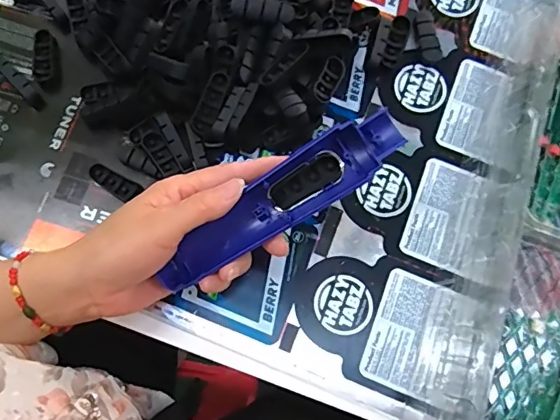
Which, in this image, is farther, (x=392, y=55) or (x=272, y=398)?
(x=272, y=398)

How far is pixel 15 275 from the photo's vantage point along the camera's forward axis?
0.972 feet

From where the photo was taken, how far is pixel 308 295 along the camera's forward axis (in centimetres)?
36.8

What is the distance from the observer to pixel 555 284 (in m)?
0.359

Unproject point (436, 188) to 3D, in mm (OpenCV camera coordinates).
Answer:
(124, -17, 403)

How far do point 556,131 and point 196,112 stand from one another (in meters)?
0.268

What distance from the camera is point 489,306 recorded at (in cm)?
36.6

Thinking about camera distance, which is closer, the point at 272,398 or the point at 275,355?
the point at 275,355

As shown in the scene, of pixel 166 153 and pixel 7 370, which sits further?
pixel 166 153

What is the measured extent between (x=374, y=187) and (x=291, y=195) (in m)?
0.098

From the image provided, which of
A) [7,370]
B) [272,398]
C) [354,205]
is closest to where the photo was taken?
[7,370]

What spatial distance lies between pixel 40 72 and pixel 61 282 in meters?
0.199

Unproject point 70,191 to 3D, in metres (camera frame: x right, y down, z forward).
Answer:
(-0.162, -0.014, 0.374)

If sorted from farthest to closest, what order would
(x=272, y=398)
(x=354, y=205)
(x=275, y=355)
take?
(x=272, y=398), (x=354, y=205), (x=275, y=355)

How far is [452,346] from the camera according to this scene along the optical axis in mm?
362

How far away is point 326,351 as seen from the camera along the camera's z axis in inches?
14.17

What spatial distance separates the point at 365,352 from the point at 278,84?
0.675ft

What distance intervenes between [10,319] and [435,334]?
290 millimetres

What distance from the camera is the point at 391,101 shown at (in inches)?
16.53

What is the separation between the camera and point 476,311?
367 millimetres

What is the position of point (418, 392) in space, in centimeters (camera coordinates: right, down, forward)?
(9.6, 12.7, 35.3)

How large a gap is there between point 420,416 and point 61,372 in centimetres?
23.7

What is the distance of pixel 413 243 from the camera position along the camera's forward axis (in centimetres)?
38.8
